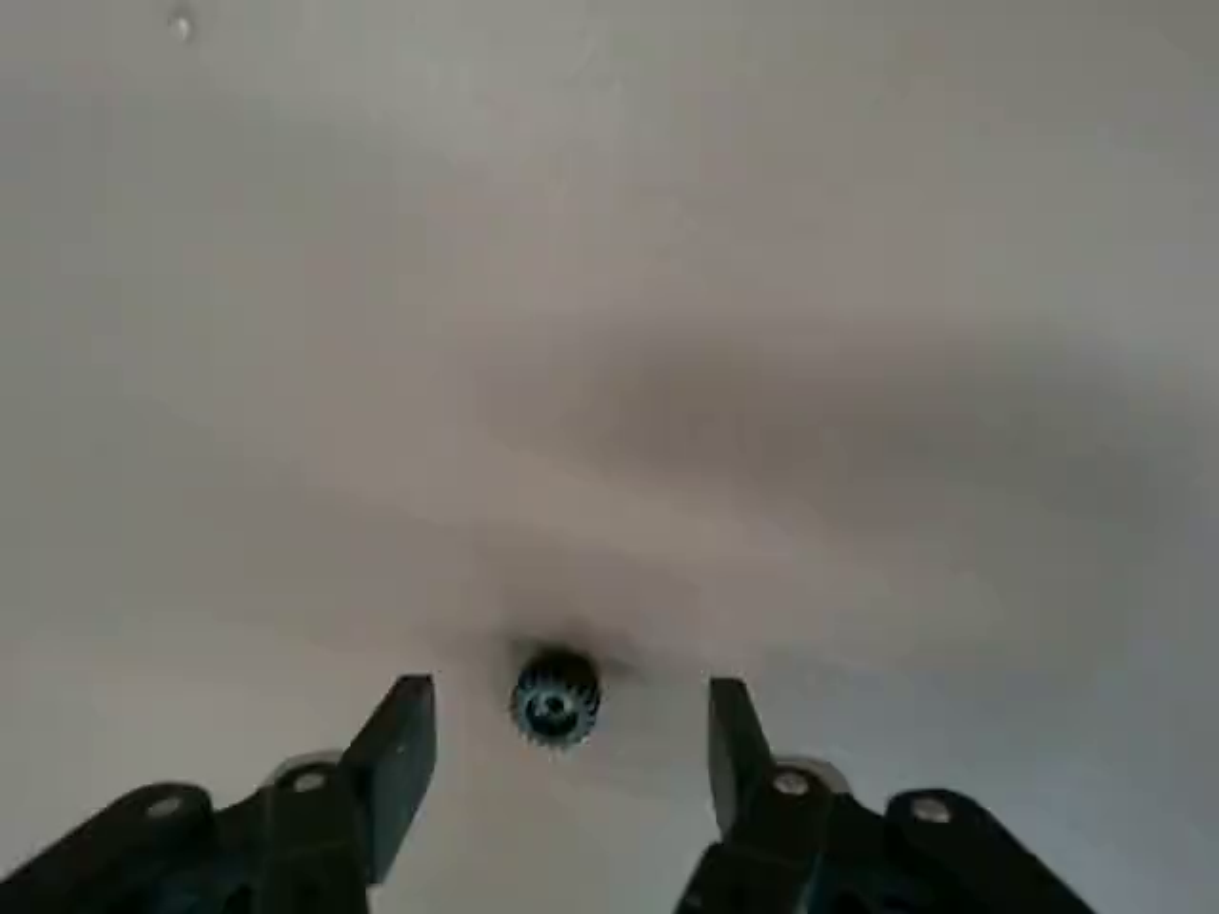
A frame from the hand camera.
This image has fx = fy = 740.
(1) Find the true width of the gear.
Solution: 2.1 cm.
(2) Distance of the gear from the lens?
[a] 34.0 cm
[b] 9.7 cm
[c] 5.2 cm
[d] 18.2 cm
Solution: d
